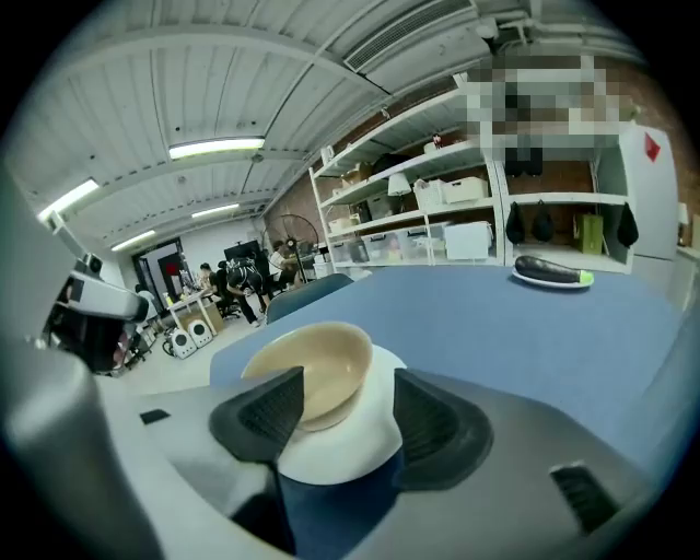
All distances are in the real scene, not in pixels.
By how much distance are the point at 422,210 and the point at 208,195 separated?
14.538 feet

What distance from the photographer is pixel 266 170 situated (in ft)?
9.64

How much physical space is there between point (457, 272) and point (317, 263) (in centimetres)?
263.7

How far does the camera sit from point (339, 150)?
2.21 m

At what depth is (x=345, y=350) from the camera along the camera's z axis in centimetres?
15.8

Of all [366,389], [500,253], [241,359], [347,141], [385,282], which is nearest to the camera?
[366,389]

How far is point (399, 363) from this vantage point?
0.15 m

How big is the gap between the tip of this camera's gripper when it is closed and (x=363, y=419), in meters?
0.06

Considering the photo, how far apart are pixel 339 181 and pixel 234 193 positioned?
2915 mm

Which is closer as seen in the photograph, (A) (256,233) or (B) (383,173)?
(B) (383,173)

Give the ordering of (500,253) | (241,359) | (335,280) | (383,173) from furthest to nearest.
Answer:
1. (383,173)
2. (500,253)
3. (335,280)
4. (241,359)

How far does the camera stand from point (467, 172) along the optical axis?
1.23m

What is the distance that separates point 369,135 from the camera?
3.959 feet

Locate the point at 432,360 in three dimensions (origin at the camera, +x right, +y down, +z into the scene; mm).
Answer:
(92, 84, 163)

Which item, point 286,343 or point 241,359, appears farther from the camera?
point 241,359

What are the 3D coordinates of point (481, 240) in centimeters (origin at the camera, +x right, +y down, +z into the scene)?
(87.1, -29.6, 90.1)

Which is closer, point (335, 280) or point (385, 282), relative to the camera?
point (385, 282)

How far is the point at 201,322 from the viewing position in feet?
6.52

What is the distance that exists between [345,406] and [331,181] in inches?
124.21

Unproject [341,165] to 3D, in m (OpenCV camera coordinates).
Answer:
(-0.098, -1.447, 1.747)

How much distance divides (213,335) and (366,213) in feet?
9.65

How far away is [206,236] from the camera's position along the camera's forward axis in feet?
12.99

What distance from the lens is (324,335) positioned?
6.60 inches

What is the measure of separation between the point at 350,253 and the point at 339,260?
302 millimetres

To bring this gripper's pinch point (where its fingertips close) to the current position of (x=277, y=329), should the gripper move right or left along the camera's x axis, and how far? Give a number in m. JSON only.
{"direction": "left", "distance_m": 0.141}

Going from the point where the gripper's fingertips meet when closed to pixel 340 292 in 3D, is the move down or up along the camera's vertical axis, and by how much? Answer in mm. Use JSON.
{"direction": "up", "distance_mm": 32}

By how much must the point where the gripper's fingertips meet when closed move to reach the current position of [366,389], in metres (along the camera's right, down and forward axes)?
(0.023, 0.044, 0.030)
